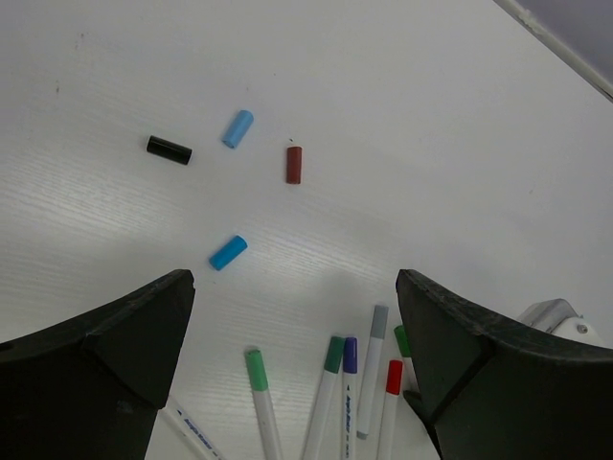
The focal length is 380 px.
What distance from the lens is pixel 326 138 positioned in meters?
0.34

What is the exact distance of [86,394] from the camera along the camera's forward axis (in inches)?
3.13

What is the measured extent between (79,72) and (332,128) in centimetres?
19.8

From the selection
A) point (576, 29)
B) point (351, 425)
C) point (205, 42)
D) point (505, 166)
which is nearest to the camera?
point (205, 42)

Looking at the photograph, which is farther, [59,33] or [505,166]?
[505,166]

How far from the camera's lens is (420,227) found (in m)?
0.38

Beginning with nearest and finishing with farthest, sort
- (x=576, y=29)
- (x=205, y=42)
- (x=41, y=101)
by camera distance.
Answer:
1. (x=41, y=101)
2. (x=205, y=42)
3. (x=576, y=29)

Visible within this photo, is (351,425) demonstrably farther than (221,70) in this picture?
Yes

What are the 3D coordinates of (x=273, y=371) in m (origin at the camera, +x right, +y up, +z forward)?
(-0.030, -0.112, 0.309)

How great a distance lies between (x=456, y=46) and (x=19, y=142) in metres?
0.41

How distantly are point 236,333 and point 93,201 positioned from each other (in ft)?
0.47

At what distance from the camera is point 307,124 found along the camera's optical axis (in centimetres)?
32.8

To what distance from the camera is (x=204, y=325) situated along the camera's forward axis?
286mm

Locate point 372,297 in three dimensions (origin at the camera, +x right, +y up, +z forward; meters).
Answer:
(0.059, -0.058, 0.353)

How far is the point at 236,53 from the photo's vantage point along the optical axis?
30.1 centimetres

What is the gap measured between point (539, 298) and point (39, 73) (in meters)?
0.54

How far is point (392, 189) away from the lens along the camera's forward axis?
36.6 cm

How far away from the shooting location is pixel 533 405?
6.2cm

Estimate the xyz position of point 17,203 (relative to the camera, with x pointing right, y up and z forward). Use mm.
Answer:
(-187, 20, 237)

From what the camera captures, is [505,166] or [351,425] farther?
[505,166]

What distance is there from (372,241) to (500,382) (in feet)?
0.93

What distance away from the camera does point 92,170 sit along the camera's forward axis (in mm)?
256

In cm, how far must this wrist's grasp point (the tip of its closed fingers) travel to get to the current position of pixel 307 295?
17.8

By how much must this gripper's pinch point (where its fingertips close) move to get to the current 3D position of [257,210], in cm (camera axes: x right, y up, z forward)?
(-3.7, 3.7, 15.7)

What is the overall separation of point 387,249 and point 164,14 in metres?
0.27

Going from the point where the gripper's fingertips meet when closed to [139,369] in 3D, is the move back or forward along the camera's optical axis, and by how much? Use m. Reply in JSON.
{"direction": "back", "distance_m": 0.046}

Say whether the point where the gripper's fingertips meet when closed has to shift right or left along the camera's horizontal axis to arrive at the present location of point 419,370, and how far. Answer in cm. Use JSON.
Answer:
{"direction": "right", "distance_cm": 4.3}
